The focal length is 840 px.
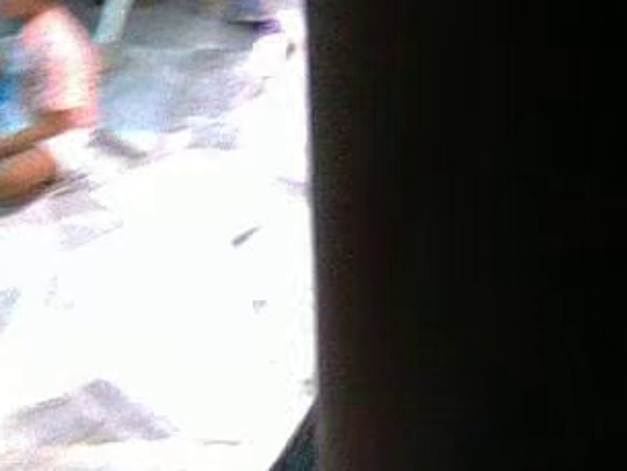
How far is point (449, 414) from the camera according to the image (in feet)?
0.21

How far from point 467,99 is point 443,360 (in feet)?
0.07

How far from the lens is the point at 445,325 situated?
60mm

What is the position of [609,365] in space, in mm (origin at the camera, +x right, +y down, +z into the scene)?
(20, 9, 55)

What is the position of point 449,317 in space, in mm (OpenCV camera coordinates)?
(10, 6, 60)

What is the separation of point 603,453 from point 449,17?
0.03 meters

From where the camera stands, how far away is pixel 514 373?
0.06 metres

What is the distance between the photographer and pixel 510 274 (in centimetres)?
5.6

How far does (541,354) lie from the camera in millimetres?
57

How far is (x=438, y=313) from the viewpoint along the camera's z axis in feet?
0.20

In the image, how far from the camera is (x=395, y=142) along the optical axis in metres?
0.06

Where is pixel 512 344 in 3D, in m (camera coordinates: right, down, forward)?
(0.014, 0.008, 0.058)

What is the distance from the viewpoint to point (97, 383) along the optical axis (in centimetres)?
121.4

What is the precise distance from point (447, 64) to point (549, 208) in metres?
0.01

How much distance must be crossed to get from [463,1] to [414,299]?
2.1 cm

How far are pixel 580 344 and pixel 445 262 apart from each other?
11 millimetres

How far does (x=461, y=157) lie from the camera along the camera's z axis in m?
0.06
